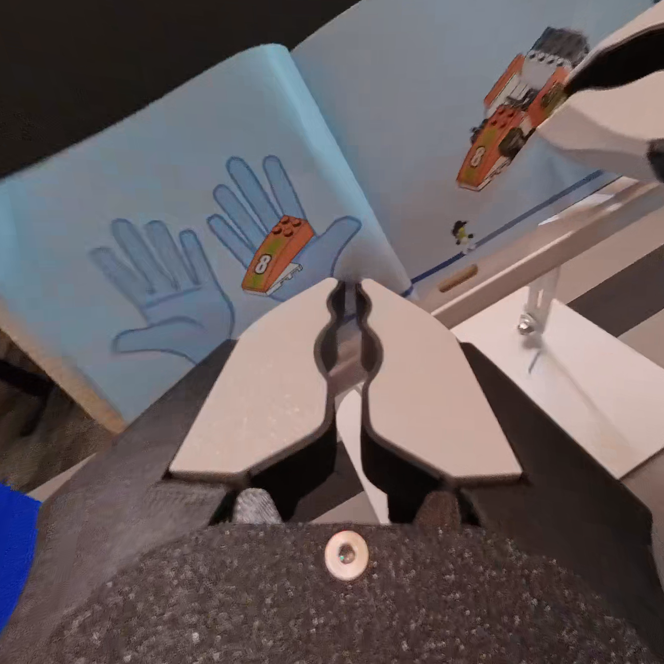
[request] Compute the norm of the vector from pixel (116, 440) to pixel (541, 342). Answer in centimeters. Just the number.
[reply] 31
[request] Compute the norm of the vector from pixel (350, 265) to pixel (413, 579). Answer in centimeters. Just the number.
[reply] 10
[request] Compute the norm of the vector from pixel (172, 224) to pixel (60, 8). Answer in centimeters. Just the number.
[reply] 7
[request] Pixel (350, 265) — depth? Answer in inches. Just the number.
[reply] 5
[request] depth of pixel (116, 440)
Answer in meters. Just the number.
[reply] 0.07
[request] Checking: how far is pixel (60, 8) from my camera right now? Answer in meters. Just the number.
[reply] 0.11
